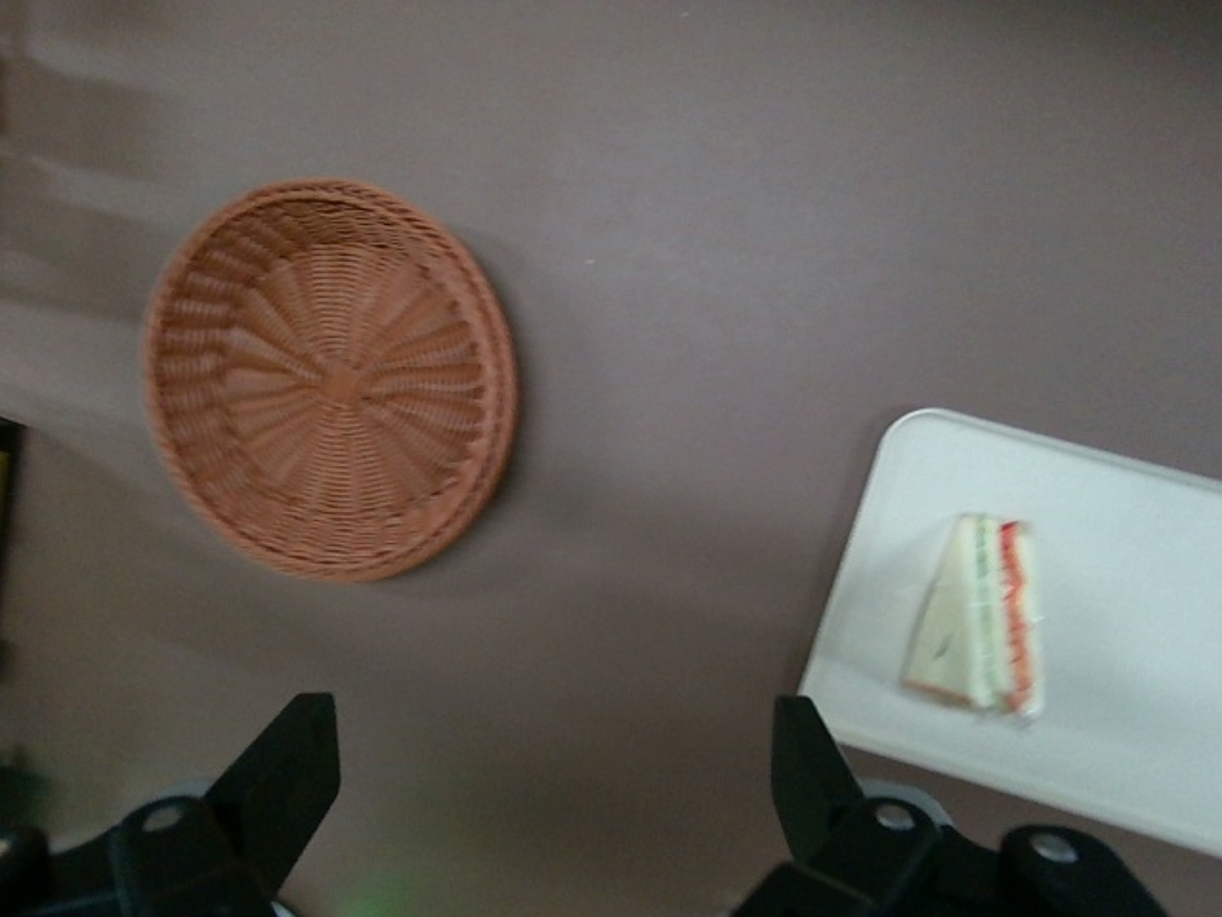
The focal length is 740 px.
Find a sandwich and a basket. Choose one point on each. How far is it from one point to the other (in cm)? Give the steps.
Sandwich: at (980, 642), depth ~ 51.8 cm
Basket: at (329, 375), depth ~ 57.8 cm
Difference in the image plane ~ 51.9 cm
Depth difference = 57.8 - 51.8 = 6.0 cm
Total distance = sqrt(difference in the image plane**2 + depth difference**2) = sqrt(51.9**2 + 6.0**2) = 52.2 cm
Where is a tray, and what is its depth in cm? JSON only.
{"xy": [1146, 747], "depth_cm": 54.7}
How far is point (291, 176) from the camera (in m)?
0.573
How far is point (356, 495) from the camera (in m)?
0.588
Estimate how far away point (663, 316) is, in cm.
55.1
